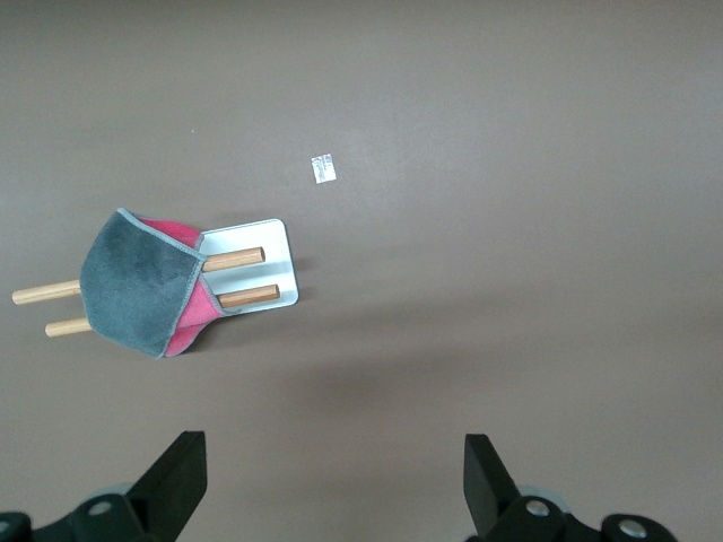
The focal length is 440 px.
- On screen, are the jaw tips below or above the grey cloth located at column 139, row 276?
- Below.
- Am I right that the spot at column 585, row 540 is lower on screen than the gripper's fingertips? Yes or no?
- Yes.
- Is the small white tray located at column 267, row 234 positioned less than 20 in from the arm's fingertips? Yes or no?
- Yes.
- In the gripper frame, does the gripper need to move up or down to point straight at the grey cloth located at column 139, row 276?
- Up.
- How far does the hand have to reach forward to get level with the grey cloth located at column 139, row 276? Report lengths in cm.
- 24.9 cm.
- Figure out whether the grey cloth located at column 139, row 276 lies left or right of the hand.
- Left.
